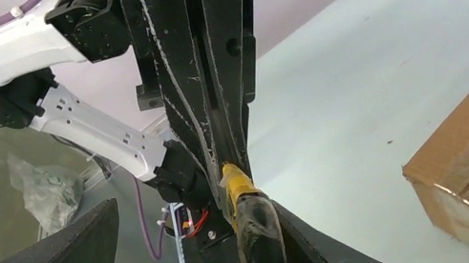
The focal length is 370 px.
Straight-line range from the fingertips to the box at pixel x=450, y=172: 29.3 centimeters.
